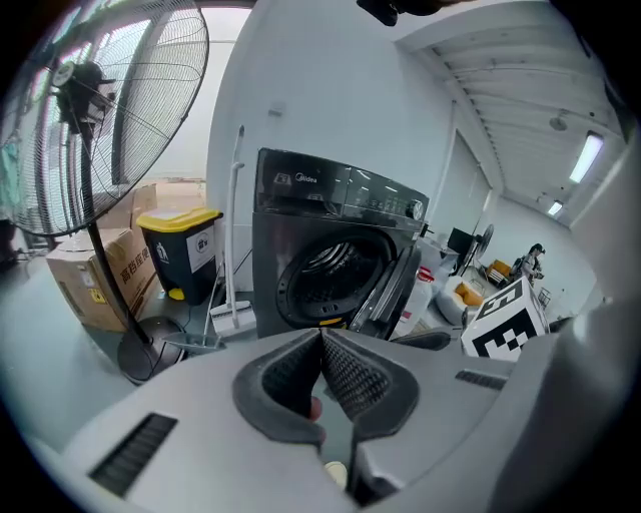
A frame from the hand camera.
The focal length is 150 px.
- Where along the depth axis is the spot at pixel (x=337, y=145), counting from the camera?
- 39.6 inches
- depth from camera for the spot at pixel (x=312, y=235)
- 15.3 inches
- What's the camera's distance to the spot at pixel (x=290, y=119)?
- 32.0 inches
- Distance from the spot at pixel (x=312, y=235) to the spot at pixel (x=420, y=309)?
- 40.6 inches
